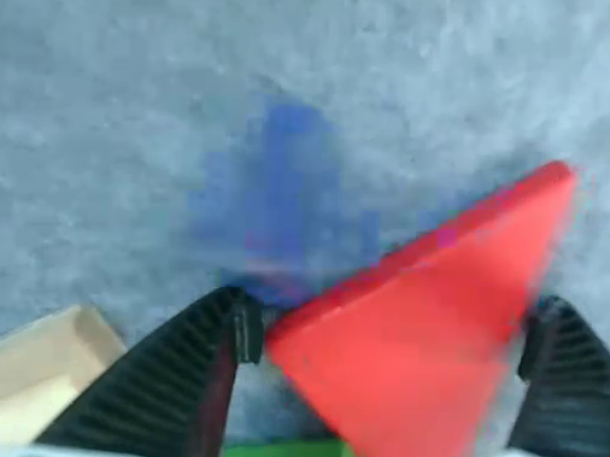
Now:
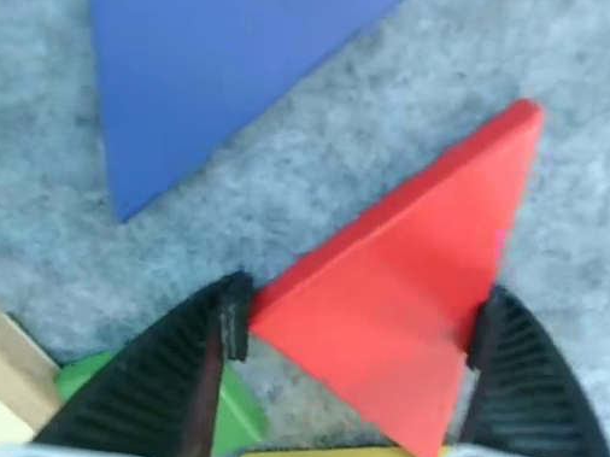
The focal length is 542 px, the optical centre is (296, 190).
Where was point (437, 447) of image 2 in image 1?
out of view
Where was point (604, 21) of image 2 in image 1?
out of view
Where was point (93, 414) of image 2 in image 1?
on the gripper
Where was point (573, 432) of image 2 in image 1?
on the gripper
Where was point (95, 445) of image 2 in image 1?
on the gripper
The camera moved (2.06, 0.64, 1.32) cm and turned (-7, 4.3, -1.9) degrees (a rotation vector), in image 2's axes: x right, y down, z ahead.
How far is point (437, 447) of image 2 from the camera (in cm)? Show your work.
In image 1: out of view, so can't triangulate
Estimated depth ≈ 13.4 cm
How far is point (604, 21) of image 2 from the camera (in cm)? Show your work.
In image 1: out of view, so can't triangulate
Estimated depth ≈ 8.8 cm
